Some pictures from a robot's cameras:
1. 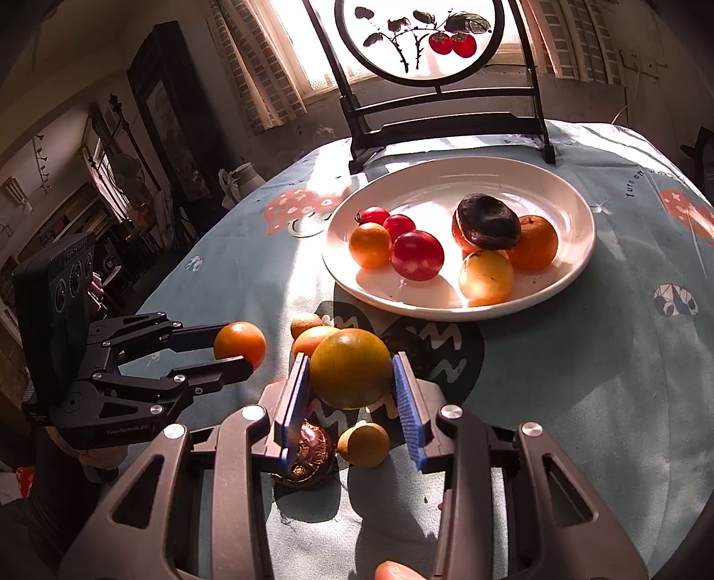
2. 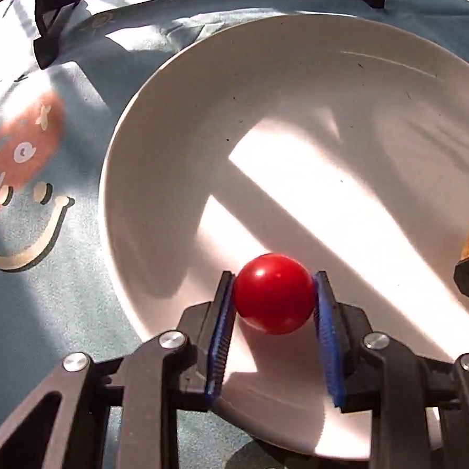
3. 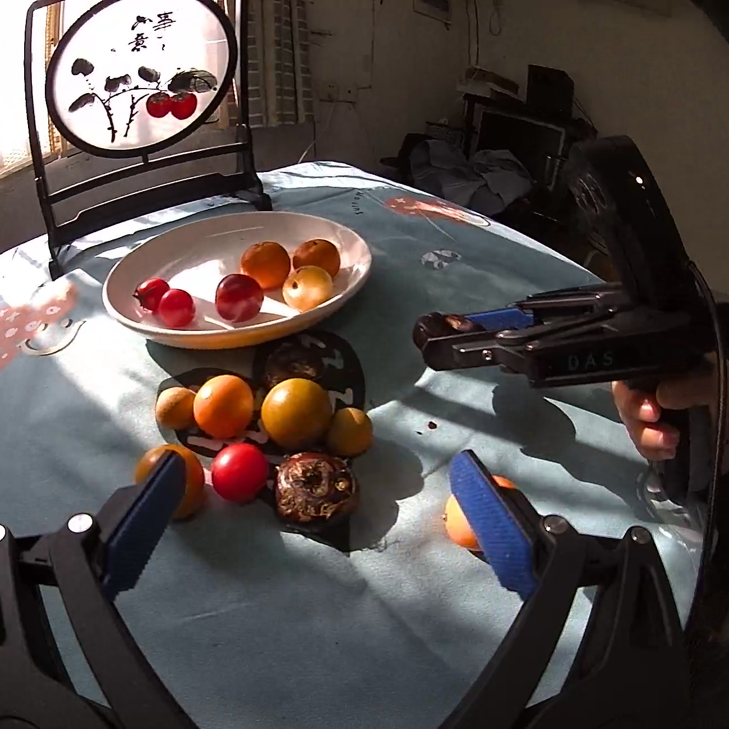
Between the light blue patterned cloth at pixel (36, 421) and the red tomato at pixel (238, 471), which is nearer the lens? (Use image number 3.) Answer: The red tomato
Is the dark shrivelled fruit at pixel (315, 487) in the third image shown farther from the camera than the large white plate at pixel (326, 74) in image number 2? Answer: No
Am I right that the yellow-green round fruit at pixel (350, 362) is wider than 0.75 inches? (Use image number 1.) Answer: Yes
